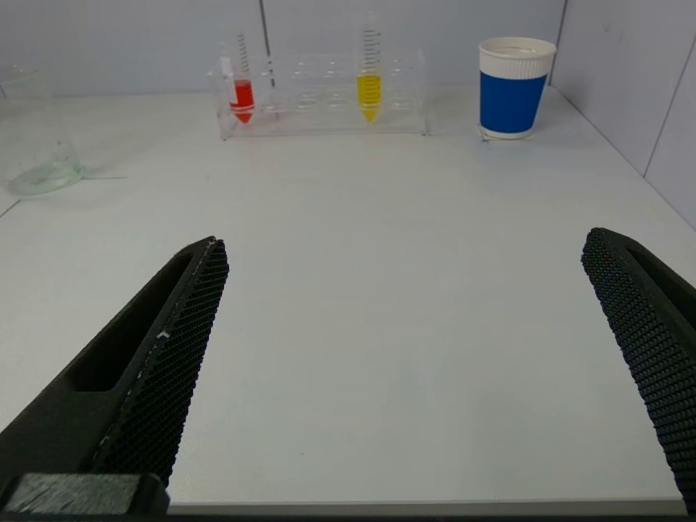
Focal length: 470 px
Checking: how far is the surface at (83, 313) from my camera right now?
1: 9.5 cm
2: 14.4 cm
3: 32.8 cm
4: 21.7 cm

3: 32.8 cm

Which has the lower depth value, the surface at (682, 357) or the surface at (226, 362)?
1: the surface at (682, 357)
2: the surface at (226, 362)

1: the surface at (682, 357)

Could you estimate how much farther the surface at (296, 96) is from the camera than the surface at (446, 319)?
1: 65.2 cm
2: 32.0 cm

2: 32.0 cm

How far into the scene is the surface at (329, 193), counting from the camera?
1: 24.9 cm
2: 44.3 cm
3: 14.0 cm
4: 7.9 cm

2: 44.3 cm

